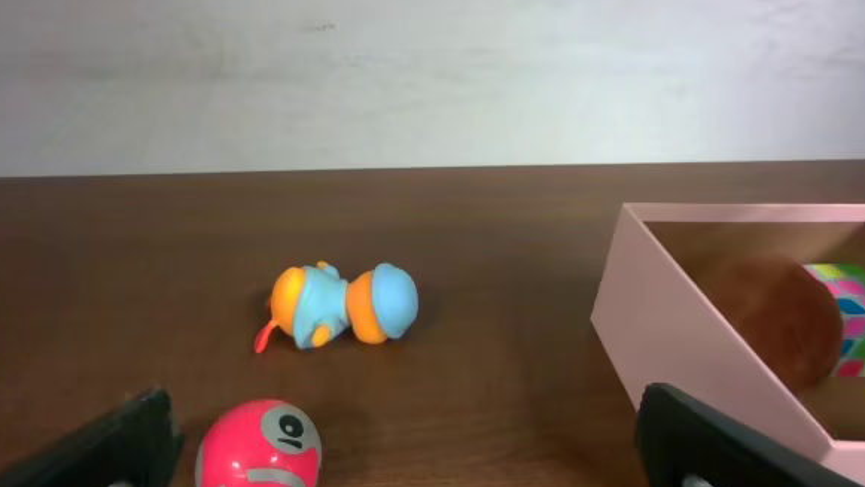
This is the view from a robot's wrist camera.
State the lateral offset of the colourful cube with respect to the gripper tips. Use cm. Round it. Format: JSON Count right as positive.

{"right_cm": 30}

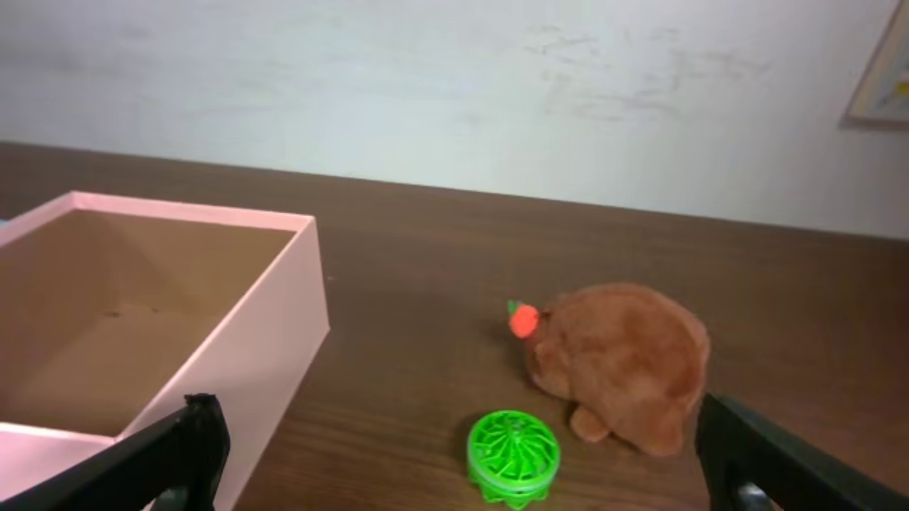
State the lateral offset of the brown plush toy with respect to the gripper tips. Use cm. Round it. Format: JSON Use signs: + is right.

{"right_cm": 10}

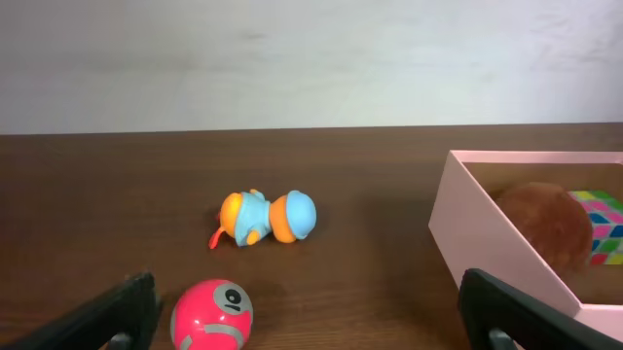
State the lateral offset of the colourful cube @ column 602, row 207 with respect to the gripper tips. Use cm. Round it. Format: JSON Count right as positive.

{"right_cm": 30}

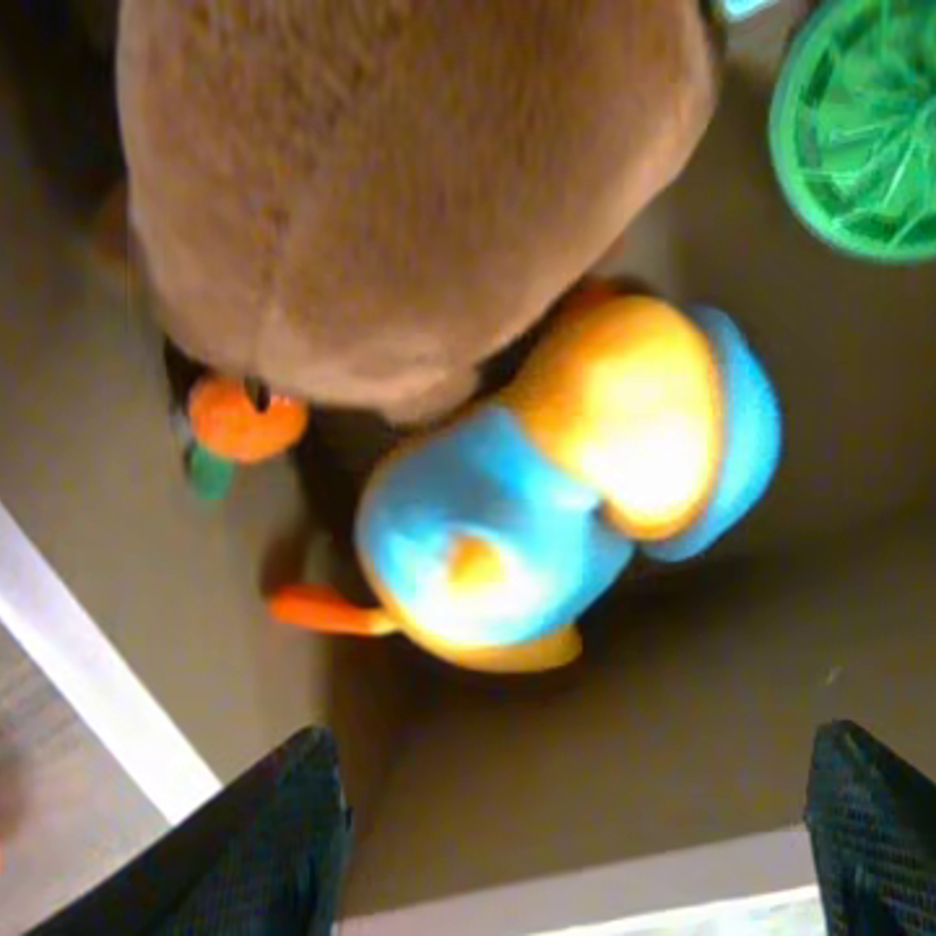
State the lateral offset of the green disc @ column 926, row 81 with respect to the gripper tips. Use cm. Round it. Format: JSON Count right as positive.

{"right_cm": 6}

